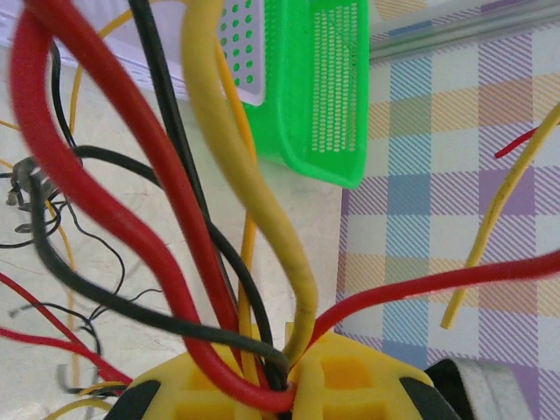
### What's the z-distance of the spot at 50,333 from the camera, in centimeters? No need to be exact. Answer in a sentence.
The camera sees the spot at 50,333 at a depth of 25 cm.

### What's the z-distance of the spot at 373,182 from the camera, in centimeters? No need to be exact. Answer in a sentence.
The camera sees the spot at 373,182 at a depth of 77 cm.

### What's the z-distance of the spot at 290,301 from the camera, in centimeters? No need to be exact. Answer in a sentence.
The camera sees the spot at 290,301 at a depth of 54 cm.

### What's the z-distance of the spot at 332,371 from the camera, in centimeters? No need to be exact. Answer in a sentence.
The camera sees the spot at 332,371 at a depth of 7 cm.

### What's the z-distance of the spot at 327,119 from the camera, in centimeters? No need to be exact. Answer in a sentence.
The camera sees the spot at 327,119 at a depth of 56 cm.

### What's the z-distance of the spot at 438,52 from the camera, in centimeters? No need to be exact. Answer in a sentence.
The camera sees the spot at 438,52 at a depth of 74 cm.

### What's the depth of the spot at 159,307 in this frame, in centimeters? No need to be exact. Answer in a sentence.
The range from the camera to the spot at 159,307 is 33 cm.

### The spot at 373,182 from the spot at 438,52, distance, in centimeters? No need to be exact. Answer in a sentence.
The direct distance between the spot at 373,182 and the spot at 438,52 works out to 31 cm.

